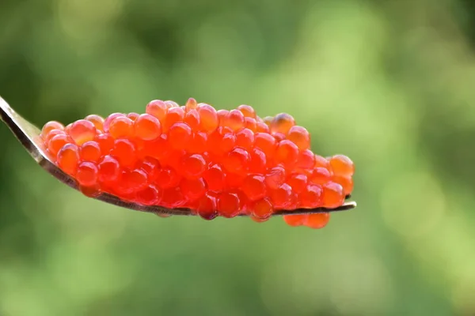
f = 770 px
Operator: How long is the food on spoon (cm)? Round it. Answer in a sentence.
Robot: Along its longest axis, the food on spoon measures 6 cm.
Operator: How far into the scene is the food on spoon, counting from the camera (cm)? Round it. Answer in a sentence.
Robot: The distance from the camera to the food on spoon comes out to 14 cm.
